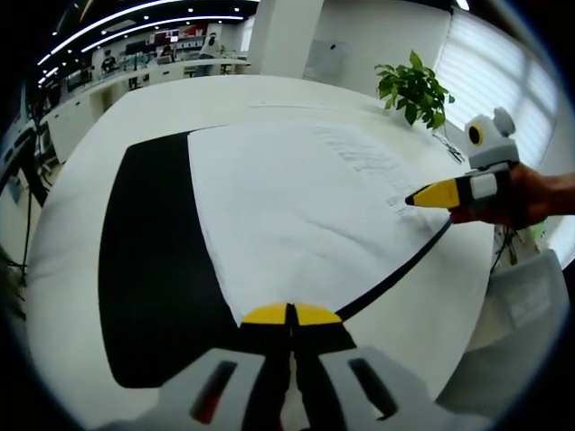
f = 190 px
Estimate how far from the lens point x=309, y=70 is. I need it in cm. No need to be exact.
Approximately 277 centimetres.
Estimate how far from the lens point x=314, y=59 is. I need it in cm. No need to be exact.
Approximately 256 centimetres.
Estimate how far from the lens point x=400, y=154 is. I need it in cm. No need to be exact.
Approximately 38 centimetres.
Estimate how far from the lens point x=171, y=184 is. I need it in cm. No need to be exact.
Approximately 18 centimetres.
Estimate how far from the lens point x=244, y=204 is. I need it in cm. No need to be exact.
Approximately 17 centimetres.
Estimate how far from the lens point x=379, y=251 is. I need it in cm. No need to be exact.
Approximately 16 centimetres.
